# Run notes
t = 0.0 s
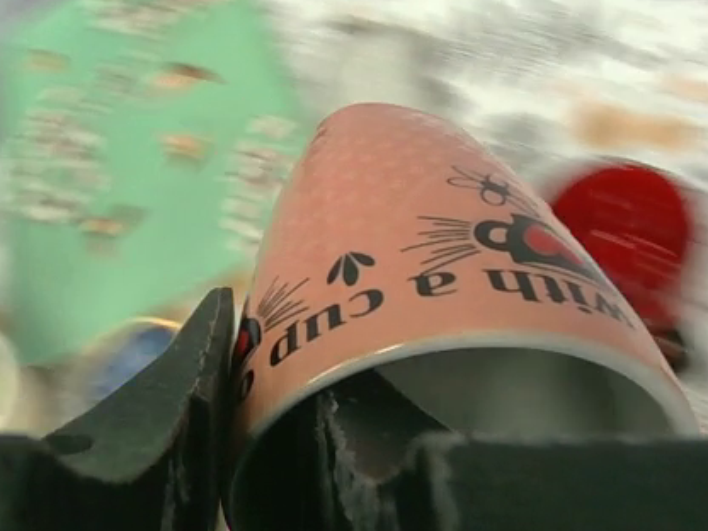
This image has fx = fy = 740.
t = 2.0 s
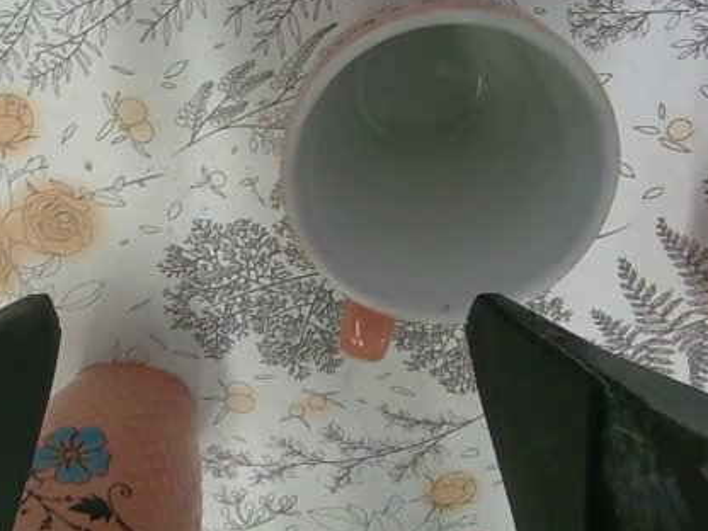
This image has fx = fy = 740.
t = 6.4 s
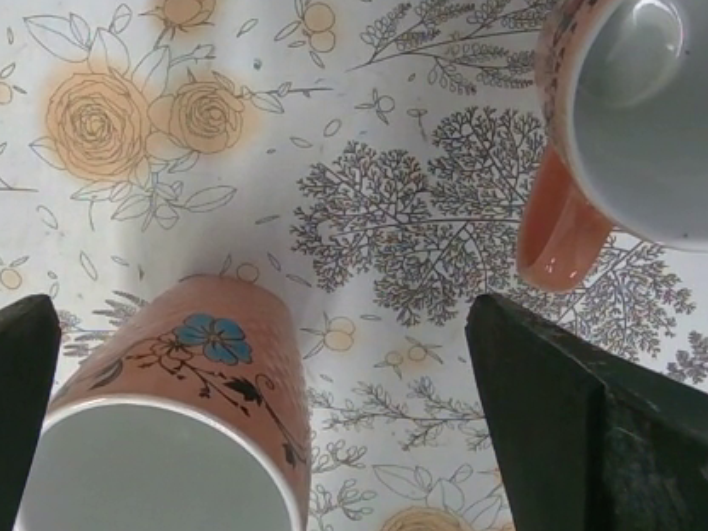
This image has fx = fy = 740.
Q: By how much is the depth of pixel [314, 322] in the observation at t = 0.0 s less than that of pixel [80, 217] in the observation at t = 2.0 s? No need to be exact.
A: 6in.
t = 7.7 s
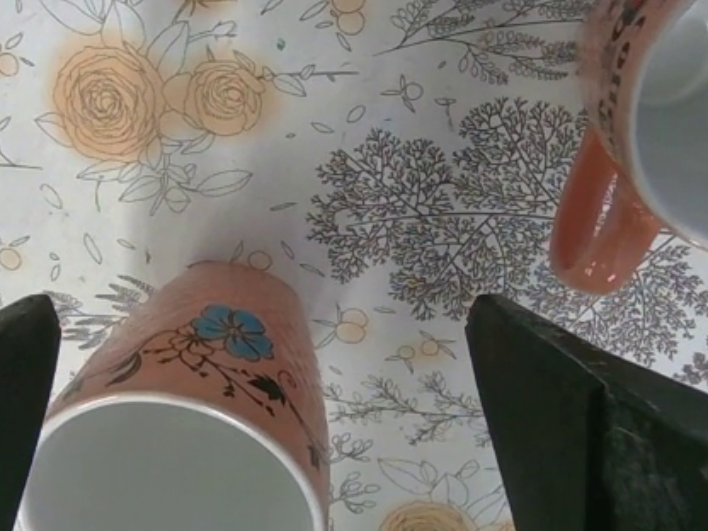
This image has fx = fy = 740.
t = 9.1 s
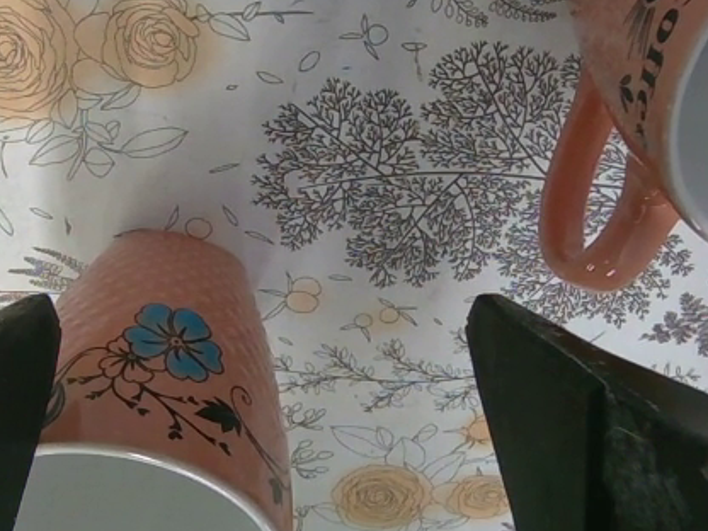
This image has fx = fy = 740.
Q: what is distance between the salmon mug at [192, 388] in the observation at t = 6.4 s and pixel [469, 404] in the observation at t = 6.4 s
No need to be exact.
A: 6in.
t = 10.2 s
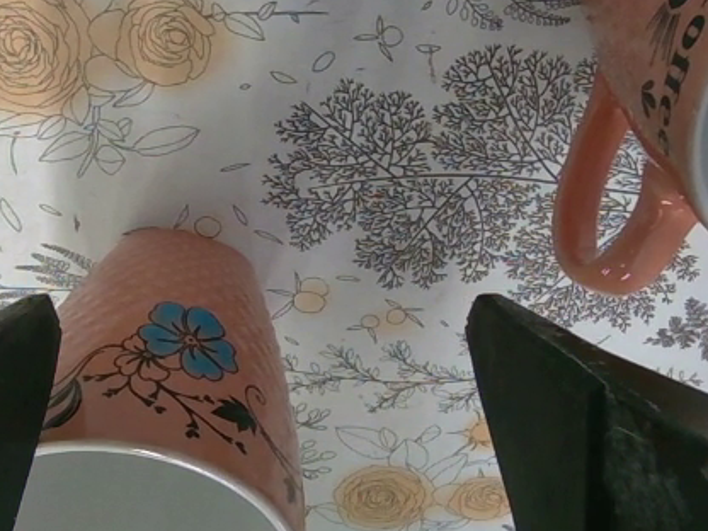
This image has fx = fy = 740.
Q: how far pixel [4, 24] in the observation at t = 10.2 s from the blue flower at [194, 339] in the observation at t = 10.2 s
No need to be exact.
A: 4in.
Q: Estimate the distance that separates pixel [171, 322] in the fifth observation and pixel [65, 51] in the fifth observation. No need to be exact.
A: 3in.
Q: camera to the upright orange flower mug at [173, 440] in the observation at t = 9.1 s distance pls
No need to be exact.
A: 6in.
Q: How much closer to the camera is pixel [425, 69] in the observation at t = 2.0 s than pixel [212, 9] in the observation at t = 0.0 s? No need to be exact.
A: 18in.
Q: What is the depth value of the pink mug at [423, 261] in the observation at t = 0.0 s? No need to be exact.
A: 4in.
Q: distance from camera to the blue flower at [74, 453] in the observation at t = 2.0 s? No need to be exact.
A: 9in.
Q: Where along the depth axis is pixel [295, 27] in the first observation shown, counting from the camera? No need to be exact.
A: 26in.
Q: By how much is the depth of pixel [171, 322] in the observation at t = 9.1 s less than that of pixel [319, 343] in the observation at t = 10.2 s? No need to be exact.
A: 3in.
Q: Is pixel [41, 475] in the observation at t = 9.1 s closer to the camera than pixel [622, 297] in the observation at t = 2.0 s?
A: Yes.
